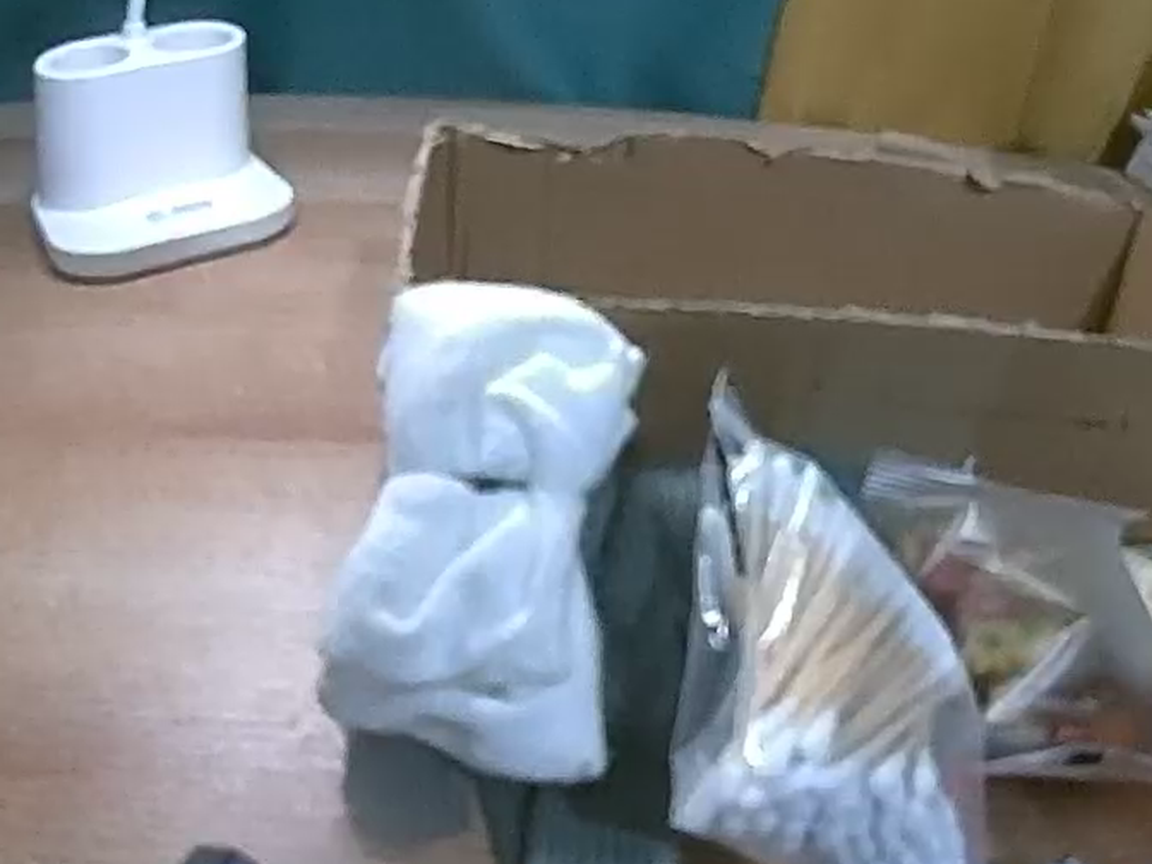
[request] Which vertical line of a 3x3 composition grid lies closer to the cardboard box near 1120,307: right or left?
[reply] right
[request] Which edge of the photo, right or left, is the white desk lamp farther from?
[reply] right
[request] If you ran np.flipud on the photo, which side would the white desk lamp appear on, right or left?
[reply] left
